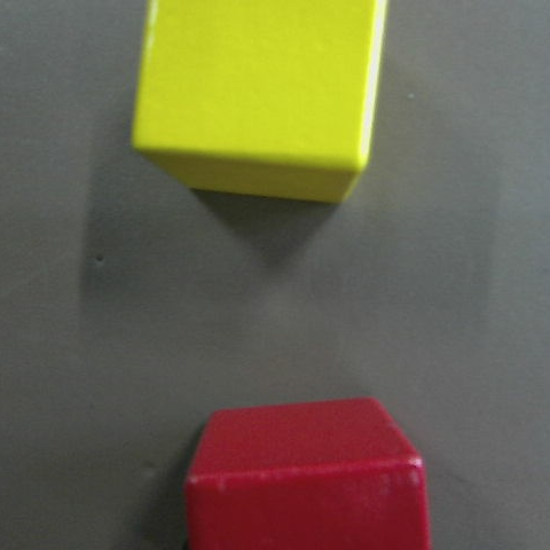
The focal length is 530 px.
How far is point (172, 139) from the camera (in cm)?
11.1
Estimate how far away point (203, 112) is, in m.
0.11
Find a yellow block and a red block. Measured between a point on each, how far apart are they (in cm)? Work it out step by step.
Yellow block: pixel (258, 88), depth ≈ 10.9 cm
Red block: pixel (306, 476), depth ≈ 11.2 cm
Difference in the image plane ≈ 8.1 cm
Depth difference = 11.2 − 10.9 = 0.3 cm
Distance = √(difference in the image plane² + depth difference²) = √(8.1² + 0.3²) = 8.1 cm
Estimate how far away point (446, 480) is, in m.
0.16
